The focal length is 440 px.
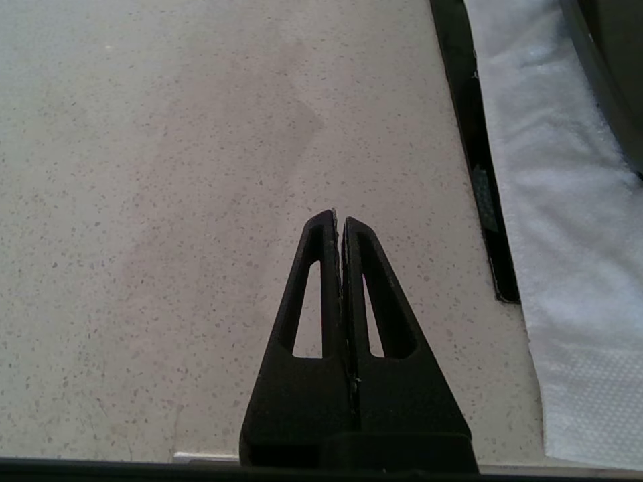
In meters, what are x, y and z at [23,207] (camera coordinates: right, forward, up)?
(-0.260, 0.360, 0.030)

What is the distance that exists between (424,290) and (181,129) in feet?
0.882

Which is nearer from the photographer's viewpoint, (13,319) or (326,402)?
(326,402)

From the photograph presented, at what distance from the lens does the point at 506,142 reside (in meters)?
0.399

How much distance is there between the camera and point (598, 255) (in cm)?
33.3

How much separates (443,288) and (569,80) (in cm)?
25.7

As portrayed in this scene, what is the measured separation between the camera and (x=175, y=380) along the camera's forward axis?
28.7cm

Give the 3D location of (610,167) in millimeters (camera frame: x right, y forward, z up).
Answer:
(237, 374, 60)

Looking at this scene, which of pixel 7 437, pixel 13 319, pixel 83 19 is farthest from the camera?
pixel 83 19

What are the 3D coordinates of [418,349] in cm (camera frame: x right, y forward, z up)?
(1.9, 8.9, -2.2)

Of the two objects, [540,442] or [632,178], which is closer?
[540,442]

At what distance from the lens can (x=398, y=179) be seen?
384mm

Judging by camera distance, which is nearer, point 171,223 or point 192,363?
point 192,363

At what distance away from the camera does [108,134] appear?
0.406 metres

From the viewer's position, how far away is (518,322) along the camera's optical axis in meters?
0.315

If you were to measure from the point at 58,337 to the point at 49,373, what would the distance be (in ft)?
0.086

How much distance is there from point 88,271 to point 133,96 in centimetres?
20.5

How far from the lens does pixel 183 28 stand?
502 millimetres

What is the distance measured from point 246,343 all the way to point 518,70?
0.373 meters

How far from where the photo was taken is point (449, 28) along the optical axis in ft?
1.646

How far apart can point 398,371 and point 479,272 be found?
0.890ft

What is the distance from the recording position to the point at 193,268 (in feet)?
1.086

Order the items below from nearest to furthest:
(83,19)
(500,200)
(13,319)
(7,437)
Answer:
(7,437), (13,319), (500,200), (83,19)
